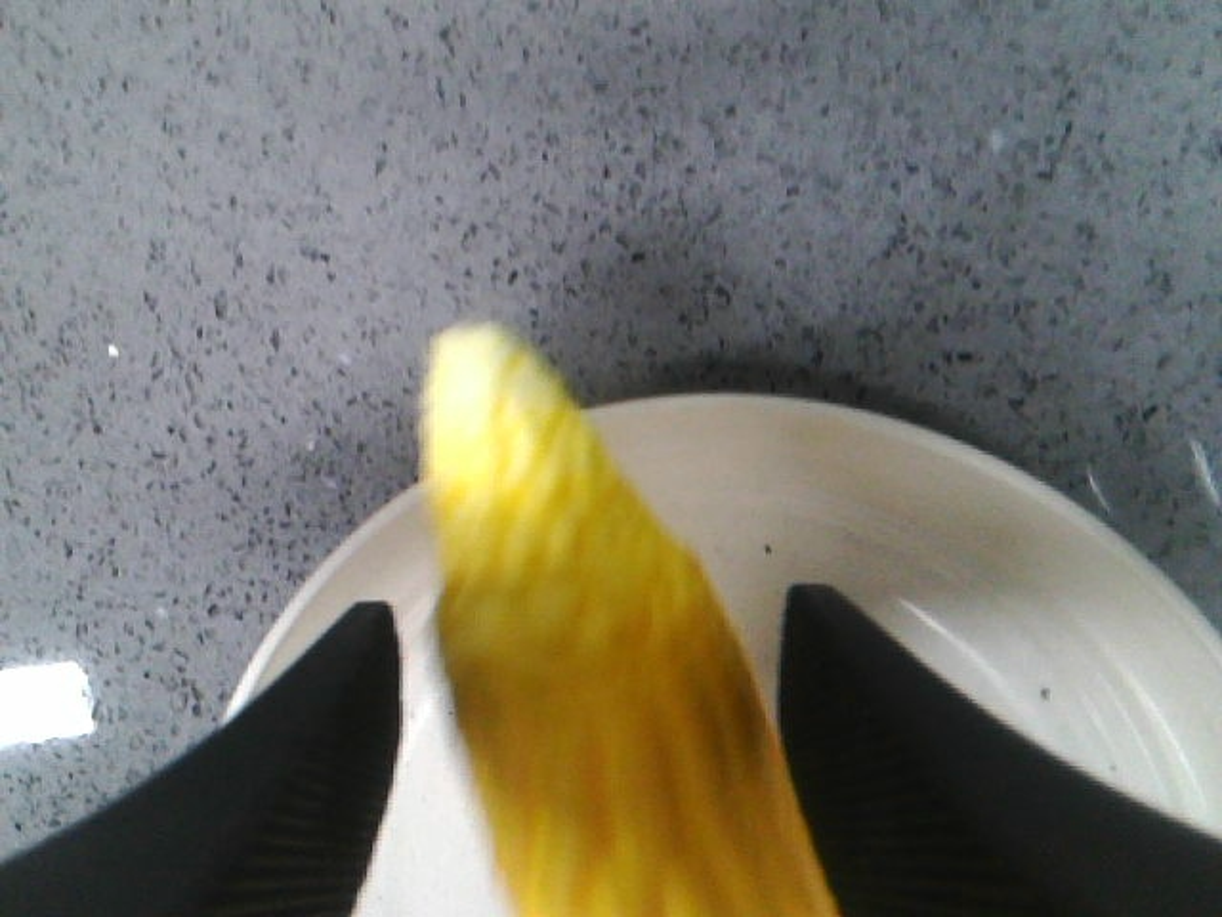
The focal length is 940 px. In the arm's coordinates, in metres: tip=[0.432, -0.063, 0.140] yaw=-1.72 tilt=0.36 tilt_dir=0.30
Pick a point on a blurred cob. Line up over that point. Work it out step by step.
Blurred cob: pixel (594, 669)
Going straight down, the gripper lands at: (591, 649)
Error right in the image: about 0.003 m
Error up in the image: about 0.002 m
Image right, in the arm's axes = (cos(yaw), sin(yaw)) = (cos(-1.72), sin(-1.72)) = (-0.149, -0.989)
Image up, in the arm's axes = (-sin(yaw), cos(yaw)) = (0.989, -0.149)
Move = error right * image right + error up * image up = 0.003 * (-0.149, -0.989) + 0.002 * (0.989, -0.149) = (0.002, -0.003) m
New position = tip + move = (0.432, -0.063) + (0.002, -0.003) = (0.434, -0.066) m
Length of the move = sqrt(0.002^2 + (-0.003)^2) = 0.004 m
Lined up before moving (within 0.02 m)? 0.004 < 0.02, so yes
